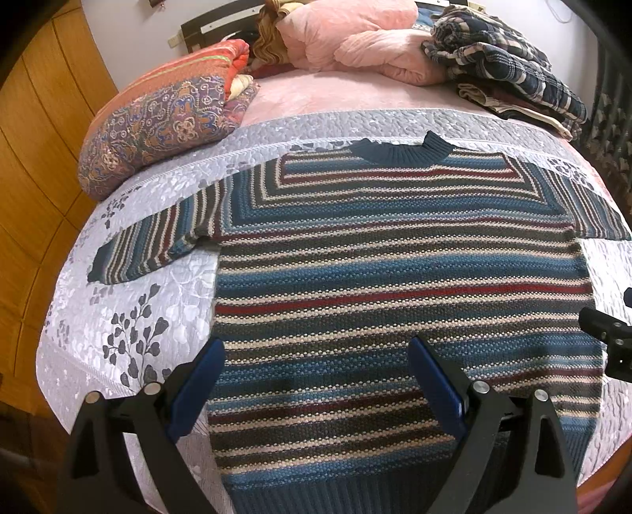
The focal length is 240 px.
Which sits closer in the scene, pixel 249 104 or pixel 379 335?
pixel 379 335

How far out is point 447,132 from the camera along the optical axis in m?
0.397

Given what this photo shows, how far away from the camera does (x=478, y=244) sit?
0.810 ft

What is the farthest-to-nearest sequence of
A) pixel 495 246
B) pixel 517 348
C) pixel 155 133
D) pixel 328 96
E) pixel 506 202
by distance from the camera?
pixel 328 96 → pixel 155 133 → pixel 506 202 → pixel 495 246 → pixel 517 348

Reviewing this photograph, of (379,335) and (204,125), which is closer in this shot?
(379,335)

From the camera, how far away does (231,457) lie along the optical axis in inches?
6.91

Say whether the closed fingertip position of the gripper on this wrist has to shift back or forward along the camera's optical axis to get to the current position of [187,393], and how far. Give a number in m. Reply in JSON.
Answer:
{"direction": "back", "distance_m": 0.058}

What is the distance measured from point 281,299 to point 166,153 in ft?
1.802

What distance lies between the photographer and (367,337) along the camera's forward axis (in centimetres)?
22.1

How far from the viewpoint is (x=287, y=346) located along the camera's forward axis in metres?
0.230

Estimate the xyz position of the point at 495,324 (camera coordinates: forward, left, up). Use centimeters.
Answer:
(19.8, -18.9, -5.7)

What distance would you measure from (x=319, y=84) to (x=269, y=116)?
10.81 inches

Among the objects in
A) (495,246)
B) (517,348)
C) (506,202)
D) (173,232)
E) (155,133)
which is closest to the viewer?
(517,348)

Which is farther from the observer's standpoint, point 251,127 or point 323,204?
point 251,127

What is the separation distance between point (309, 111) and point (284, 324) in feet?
1.762

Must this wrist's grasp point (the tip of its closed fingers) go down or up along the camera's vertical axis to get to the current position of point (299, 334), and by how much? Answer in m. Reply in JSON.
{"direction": "down", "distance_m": 0.029}

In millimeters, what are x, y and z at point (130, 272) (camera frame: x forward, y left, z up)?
(328, 318, -5)

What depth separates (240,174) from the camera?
0.392 meters

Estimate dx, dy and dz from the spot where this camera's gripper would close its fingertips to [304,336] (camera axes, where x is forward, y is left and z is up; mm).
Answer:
(102, 11, -31)

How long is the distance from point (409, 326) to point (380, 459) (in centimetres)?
13.0

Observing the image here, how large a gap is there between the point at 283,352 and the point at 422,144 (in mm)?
394

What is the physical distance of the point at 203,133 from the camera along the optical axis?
0.459m

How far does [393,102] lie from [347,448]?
70.4 centimetres

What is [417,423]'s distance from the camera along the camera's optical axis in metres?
0.169

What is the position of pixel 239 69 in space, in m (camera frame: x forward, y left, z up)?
(0.597, 0.264, 0.692)

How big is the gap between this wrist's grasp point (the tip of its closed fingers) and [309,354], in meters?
0.103

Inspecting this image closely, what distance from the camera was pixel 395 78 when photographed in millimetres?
589
